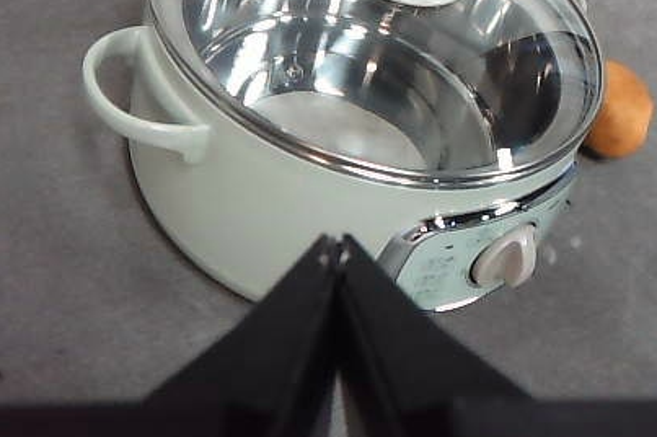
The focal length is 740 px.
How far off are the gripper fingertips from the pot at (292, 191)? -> 181 millimeters
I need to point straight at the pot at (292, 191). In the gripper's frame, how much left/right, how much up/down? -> left 18 millimeters and down 70 millimeters
